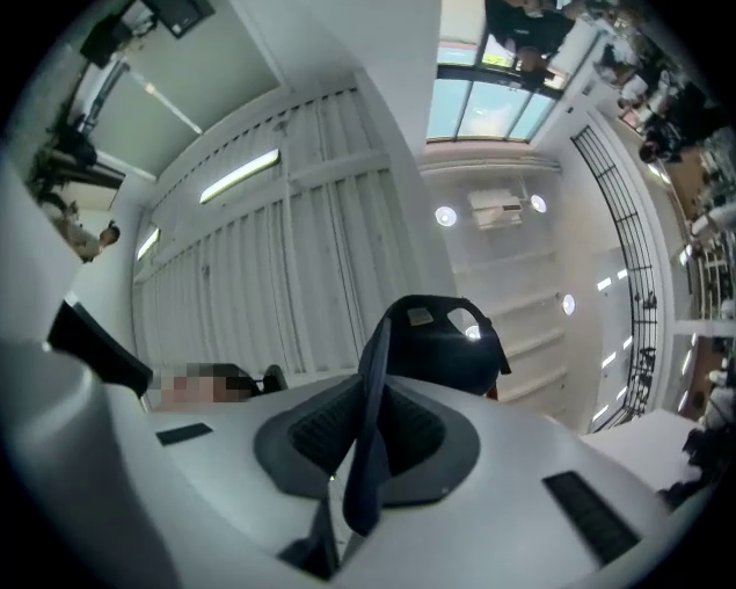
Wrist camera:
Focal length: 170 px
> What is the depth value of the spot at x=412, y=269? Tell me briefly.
The depth is 1.55 meters.
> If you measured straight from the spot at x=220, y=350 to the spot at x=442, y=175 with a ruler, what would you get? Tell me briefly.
They're about 5.80 meters apart.
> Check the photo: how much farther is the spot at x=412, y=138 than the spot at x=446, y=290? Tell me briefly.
Just about 1.70 meters.
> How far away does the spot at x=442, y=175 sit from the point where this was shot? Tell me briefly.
The camera is 3.86 meters from the spot at x=442, y=175.
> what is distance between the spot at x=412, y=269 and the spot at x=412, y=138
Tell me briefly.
Straight line: 3.55 meters.
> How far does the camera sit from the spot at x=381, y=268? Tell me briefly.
Depth: 1.59 meters.
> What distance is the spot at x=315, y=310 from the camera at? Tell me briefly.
The camera is 1.64 meters from the spot at x=315, y=310.
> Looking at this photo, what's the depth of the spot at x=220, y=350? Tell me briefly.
Roughly 1.79 meters from the viewpoint.
